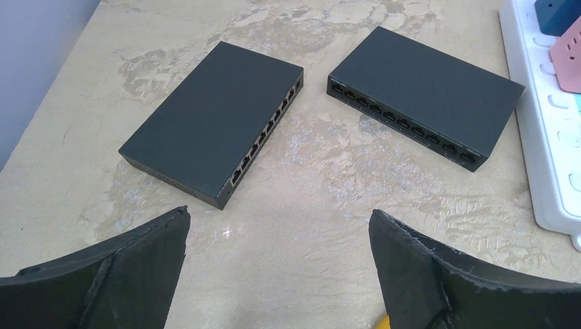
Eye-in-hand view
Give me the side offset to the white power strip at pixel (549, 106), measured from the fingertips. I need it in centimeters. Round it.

Should be 23cm to the right.

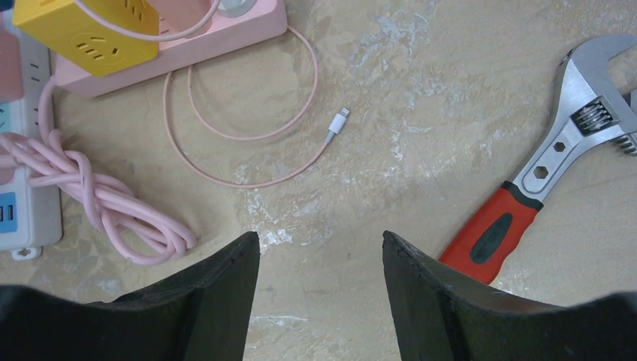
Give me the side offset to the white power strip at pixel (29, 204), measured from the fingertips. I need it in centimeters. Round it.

Should be 25cm to the left.

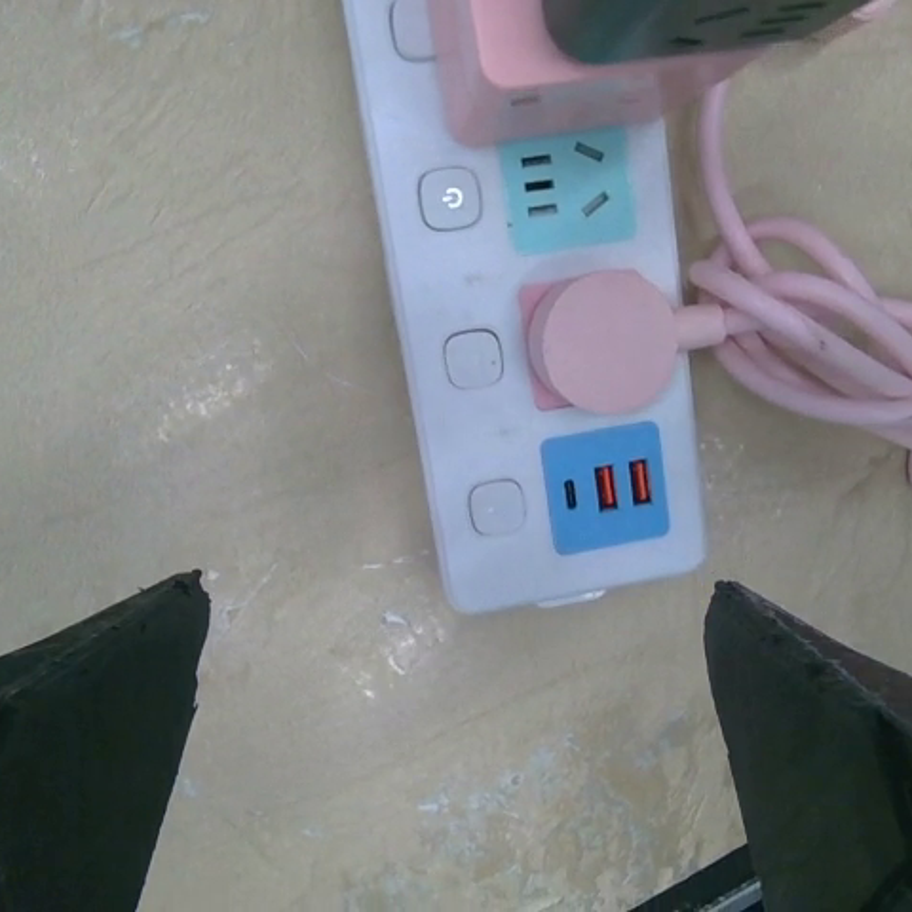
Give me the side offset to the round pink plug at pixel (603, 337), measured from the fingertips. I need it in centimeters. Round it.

Should be 3cm to the right.

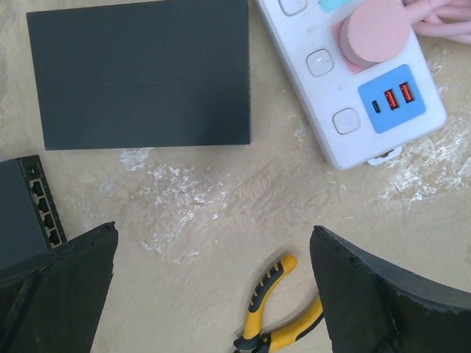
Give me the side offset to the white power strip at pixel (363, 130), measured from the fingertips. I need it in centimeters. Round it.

Should be 10cm to the right.

